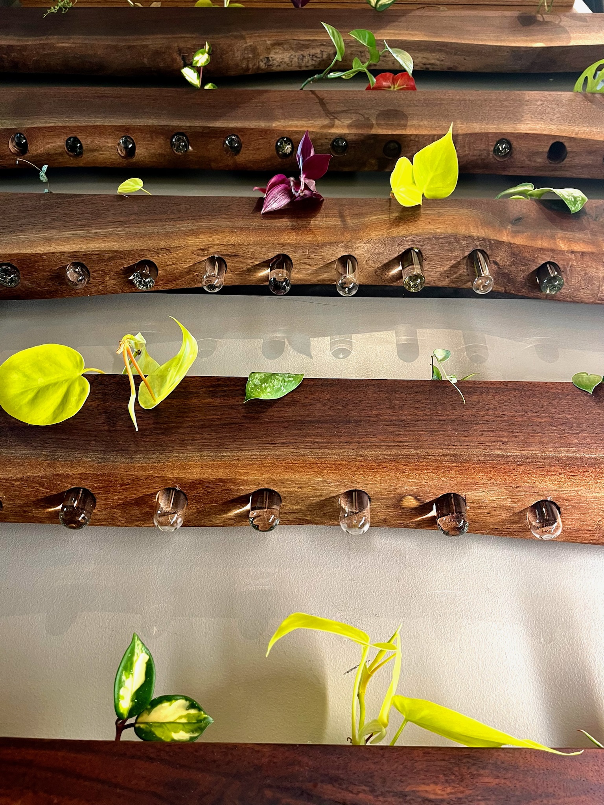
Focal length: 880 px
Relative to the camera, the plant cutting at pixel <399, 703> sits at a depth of 0.503 m.
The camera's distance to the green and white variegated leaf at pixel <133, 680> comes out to 0.523 m.
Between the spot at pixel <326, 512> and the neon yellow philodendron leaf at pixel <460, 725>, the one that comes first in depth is the neon yellow philodendron leaf at pixel <460, 725>.
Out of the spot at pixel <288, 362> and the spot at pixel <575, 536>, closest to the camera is the spot at pixel <575, 536>.
